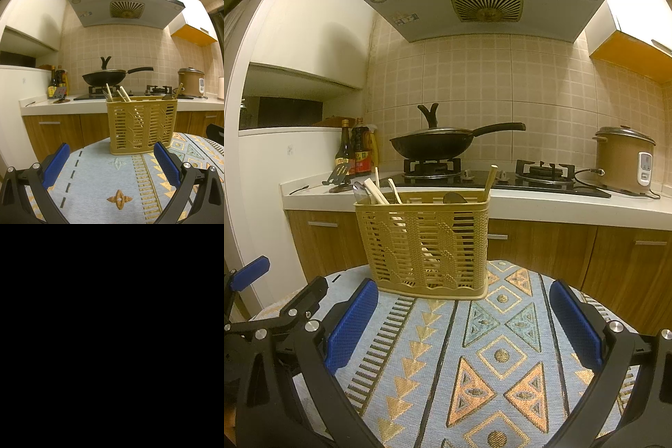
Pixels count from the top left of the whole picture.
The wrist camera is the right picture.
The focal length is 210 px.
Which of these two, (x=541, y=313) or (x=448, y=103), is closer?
(x=541, y=313)

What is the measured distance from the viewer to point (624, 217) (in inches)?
14.83

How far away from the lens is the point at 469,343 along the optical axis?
0.221m

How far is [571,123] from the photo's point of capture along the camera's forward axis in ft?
2.697

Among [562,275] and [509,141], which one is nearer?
[562,275]

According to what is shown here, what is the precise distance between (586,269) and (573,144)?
689mm

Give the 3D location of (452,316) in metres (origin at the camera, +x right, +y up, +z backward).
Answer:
(0.005, -0.124, -0.268)

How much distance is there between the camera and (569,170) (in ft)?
2.190

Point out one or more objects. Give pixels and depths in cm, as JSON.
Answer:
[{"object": "basket", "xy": [425, 241], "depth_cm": 27.3}]

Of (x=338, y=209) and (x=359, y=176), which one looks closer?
(x=338, y=209)

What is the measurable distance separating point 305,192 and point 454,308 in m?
0.640

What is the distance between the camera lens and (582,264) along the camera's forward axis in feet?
1.514

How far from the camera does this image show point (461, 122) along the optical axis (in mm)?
952

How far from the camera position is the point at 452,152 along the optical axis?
706 mm

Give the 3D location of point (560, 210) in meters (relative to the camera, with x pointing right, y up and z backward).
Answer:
(0.244, 0.028, -0.415)

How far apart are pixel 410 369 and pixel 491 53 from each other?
119.6 centimetres

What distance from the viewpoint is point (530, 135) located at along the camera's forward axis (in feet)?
2.941

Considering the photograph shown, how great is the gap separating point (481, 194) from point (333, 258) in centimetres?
57.0
